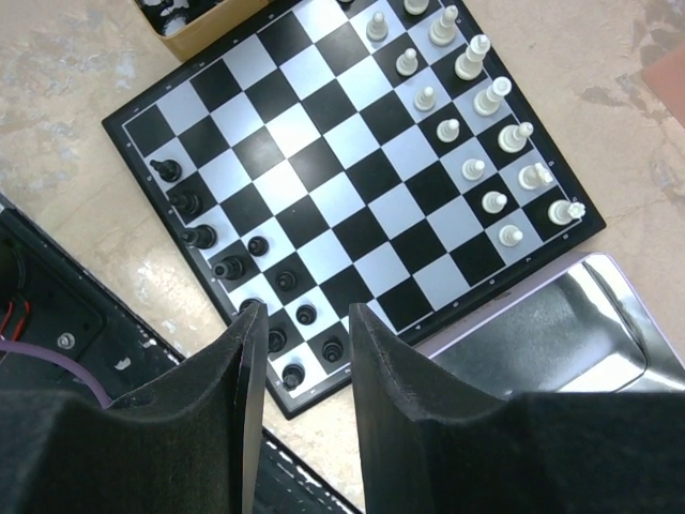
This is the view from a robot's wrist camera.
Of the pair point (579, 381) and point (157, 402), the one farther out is point (579, 381).
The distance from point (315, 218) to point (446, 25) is one hundred seventy millimetres.
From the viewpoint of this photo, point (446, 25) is three hundred forty-three millimetres away.
